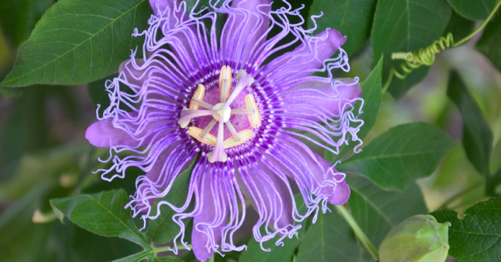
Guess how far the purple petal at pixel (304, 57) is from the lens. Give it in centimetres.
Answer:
~20.9 cm
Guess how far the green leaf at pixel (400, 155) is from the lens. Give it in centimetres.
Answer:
~23.4 cm
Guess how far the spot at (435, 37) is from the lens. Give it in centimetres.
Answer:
~22.9 cm
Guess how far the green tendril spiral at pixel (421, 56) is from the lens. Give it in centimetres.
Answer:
~22.6 cm
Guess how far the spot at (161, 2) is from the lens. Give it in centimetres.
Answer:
~20.3 cm
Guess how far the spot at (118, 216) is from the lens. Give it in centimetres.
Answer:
~20.4 cm
